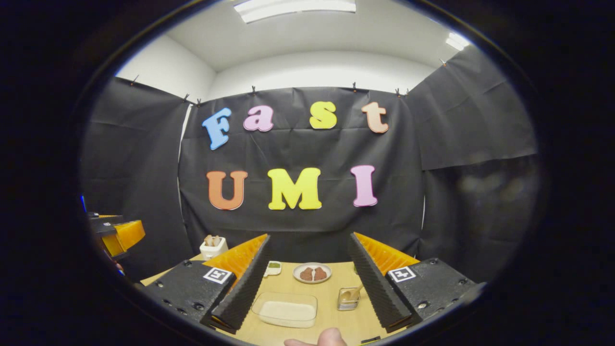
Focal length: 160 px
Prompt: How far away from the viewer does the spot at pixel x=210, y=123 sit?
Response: approx. 101.6 centimeters

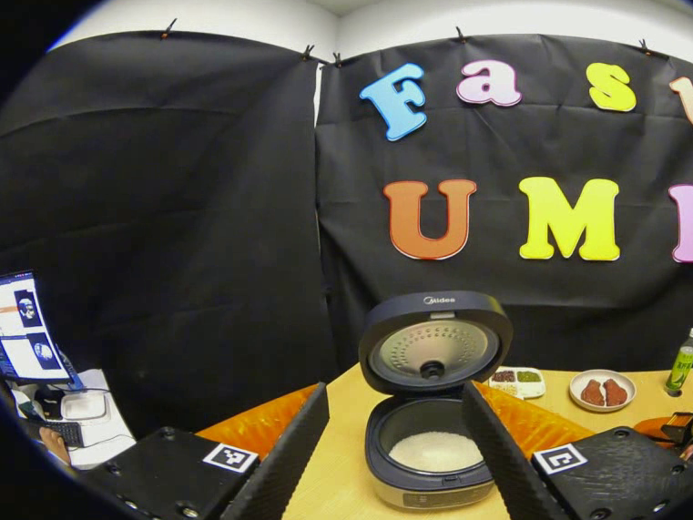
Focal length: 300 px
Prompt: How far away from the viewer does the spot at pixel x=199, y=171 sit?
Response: approx. 78.7 centimeters

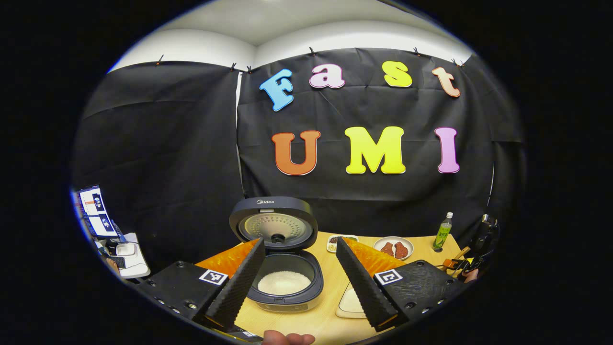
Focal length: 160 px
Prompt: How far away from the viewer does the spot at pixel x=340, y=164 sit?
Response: approx. 84.0 centimeters

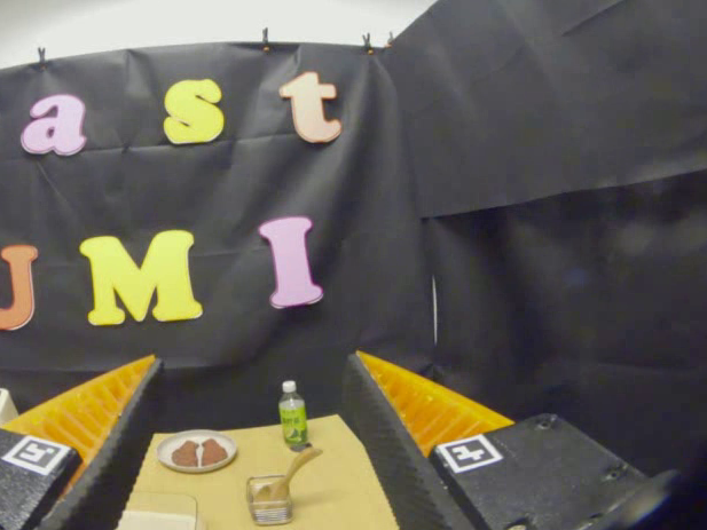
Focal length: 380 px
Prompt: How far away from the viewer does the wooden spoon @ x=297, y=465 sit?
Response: approx. 54.6 centimeters

